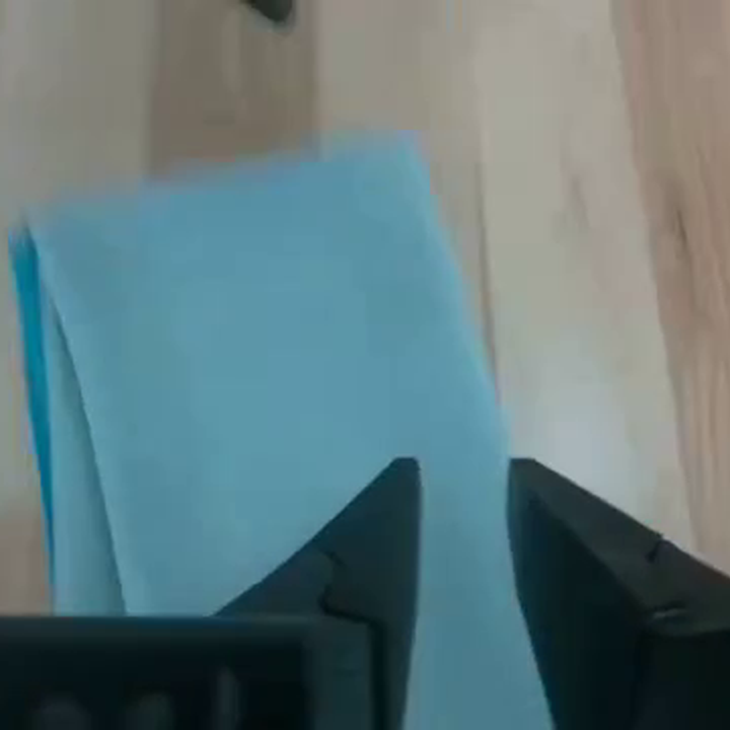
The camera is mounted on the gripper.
From the fingertips, the distance to the light blue towel @ (250, 343) comes to 0.074 meters.
